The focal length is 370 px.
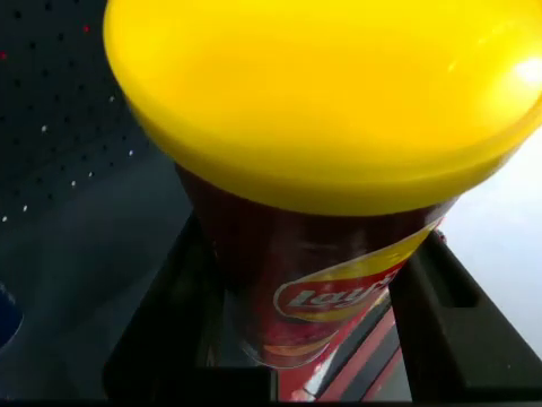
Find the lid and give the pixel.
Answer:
[332,91]

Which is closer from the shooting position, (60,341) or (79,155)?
(60,341)

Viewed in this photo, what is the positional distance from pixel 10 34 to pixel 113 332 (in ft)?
0.87

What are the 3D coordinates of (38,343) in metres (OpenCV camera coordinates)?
(-0.187, 0.113, 0.296)

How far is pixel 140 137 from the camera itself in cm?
44.2

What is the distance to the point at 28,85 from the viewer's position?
13.45 inches

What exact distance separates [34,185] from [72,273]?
4.38 inches

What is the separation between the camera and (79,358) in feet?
0.94

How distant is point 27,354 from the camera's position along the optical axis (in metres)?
0.29

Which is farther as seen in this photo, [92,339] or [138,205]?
[138,205]

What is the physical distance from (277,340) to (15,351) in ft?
0.94

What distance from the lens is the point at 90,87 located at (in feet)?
1.26

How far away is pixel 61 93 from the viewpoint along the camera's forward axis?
365mm

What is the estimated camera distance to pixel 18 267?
0.35 metres

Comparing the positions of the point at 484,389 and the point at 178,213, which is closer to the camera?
the point at 484,389

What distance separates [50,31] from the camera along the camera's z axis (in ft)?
1.10

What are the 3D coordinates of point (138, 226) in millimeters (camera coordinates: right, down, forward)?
(-136, 24, 381)

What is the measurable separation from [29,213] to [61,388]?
20.2 cm
